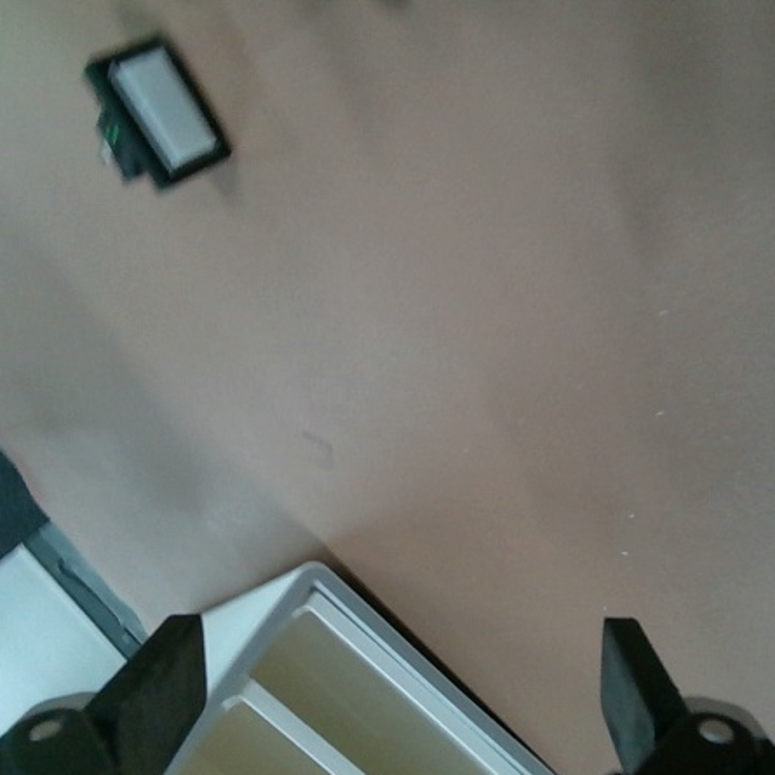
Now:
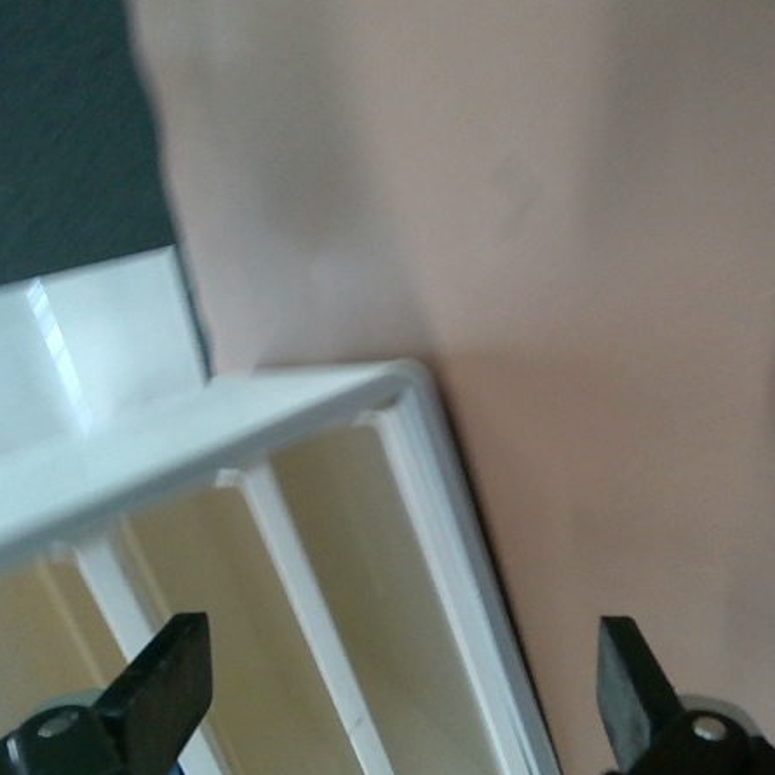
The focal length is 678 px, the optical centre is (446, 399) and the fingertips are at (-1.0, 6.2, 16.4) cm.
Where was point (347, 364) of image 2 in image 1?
[267, 582]
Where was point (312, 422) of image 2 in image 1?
[268, 633]
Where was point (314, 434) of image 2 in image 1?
[272, 641]
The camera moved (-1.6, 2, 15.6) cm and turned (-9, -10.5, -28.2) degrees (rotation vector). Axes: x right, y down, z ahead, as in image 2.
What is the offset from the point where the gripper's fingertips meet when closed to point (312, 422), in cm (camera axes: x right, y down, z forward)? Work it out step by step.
Same point in image 1: (268, 633)
Lens distortion: small, but the shift is too small to rely on once the turn is undone
Estimated depth: about 29.1 cm
Right of the camera = (x - centre x) * depth / focal length = (312 - 446) * 29.1 / 678 = -5.8 cm
Down from the camera = (y - centre y) * depth / focal length = (422 - 399) * 29.1 / 678 = 1.0 cm
Offset = (right, down, depth) - fingertips = (-5.8, 1.0, 29.1) - (-1.0, 6.2, 16.4) = (-4.8, -5.2, 12.7) cm
Between the fingers? no
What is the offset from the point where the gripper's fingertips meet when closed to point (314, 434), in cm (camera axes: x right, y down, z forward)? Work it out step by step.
Same point in image 1: (272, 641)
Lens distortion: small, but the shift is too small to rely on once the turn is undone
Estimated depth: about 29.6 cm
Right of the camera = (x - centre x) * depth / focal length = (314 - 446) * 29.6 / 678 = -5.8 cm
Down from the camera = (y - centre y) * depth / focal length = (434 - 399) * 29.6 / 678 = 1.5 cm
Offset = (right, down, depth) - fingertips = (-5.8, 1.5, 29.6) - (-1.0, 6.2, 16.4) = (-4.8, -4.7, 13.2) cm
Between the fingers? no
